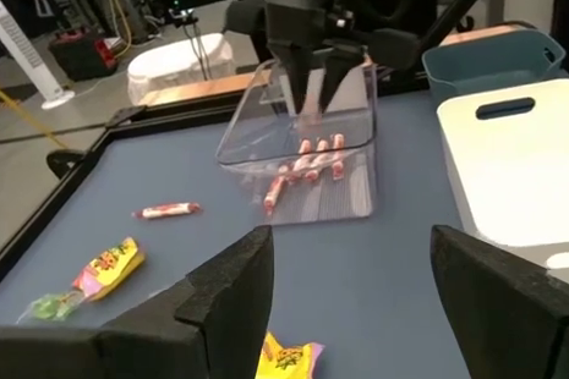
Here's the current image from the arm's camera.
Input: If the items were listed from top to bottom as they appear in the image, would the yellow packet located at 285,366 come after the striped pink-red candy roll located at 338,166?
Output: Yes
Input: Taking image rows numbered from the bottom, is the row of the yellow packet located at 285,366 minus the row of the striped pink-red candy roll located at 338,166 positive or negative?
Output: Negative
